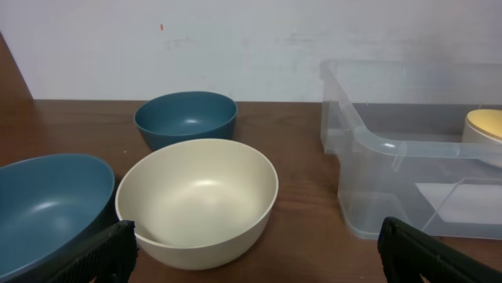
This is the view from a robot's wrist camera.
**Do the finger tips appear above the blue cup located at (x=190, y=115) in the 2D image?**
no

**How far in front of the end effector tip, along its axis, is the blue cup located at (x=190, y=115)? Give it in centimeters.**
around 38.5 cm

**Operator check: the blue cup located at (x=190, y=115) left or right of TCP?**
left

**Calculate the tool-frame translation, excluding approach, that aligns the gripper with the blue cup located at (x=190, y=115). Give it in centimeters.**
11.7 cm left; 9.4 cm down

